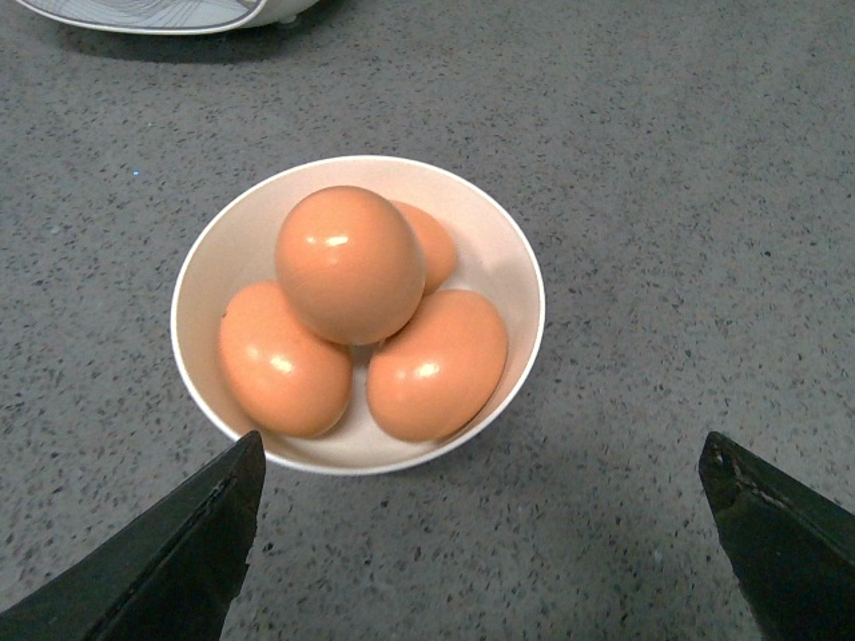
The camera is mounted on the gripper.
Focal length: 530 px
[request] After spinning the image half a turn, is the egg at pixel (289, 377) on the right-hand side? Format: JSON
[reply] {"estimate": "yes"}
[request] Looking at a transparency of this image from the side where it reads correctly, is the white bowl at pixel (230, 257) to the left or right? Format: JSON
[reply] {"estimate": "left"}
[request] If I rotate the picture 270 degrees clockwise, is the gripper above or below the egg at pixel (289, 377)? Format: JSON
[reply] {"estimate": "above"}
